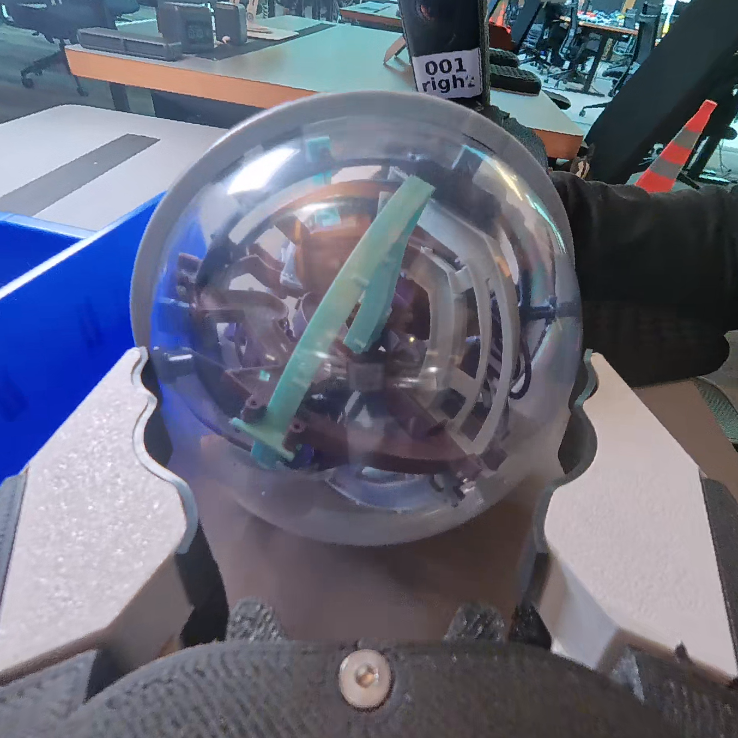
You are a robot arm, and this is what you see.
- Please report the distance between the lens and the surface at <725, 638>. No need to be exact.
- 0.06 m
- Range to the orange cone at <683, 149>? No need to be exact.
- 1.87 m
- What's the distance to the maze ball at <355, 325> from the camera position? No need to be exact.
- 0.12 m
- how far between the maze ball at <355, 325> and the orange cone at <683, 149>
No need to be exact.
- 2.38 m
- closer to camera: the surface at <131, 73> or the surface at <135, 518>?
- The surface at <135, 518>
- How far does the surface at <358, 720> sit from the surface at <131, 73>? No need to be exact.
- 0.82 m
